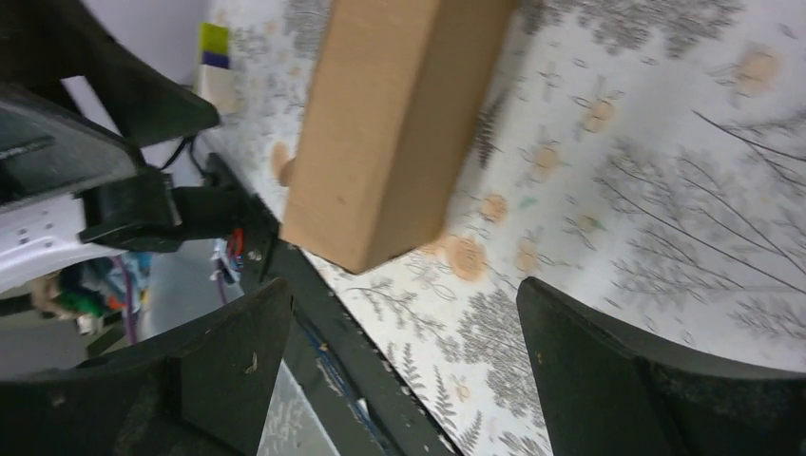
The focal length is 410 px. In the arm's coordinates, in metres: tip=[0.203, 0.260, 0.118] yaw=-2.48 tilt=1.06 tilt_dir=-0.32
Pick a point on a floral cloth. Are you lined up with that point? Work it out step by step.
Floral cloth: at (630, 195)
Where the gripper would land if lowered straight down: (550, 256)
Error right in the image ≈ 0.041 m
Error up in the image ≈ 0.033 m
Image right, in the arm's axes = (cos(yaw), sin(yaw)) = (cos(-2.48), sin(-2.48)) = (-0.789, -0.614)
Image up, in the arm's axes = (-sin(yaw), cos(yaw)) = (0.614, -0.789)
Move = error right × image right + error up × image up = 0.041 × (-0.789, -0.614) + 0.033 × (0.614, -0.789) = (-0.012, -0.051) m
Target = tip + move = (0.203, 0.260) + (-0.012, -0.051) = (0.191, 0.209) m
Length of the move = √((-0.012)² + (-0.051)²) = 0.052 m
Lined up (within 0.02 m)? 0.052 ≥ 0.02, so no
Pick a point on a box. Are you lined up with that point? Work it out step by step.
Box: at (410, 51)
Where the gripper would land if lowered straight down: (550, 256)
Error right in the image ≈ -0.018 m
Error up in the image ≈ 0.093 m
Image right, in the arm's axes = (cos(yaw), sin(yaw)) = (cos(-2.48), sin(-2.48)) = (-0.789, -0.614)
Image up, in the arm's axes = (-sin(yaw), cos(yaw)) = (0.614, -0.789)
Move = error right × image right + error up × image up = -0.018 × (-0.789, -0.614) + 0.093 × (0.614, -0.789) = (0.071, -0.062) m
Target = tip + move = (0.203, 0.260) + (0.071, -0.062) = (0.274, 0.198) m
Length of the move = √(0.071² + (-0.062)²) = 0.094 m
Lined up (within 0.02 m)? 0.094 ≥ 0.02, so no
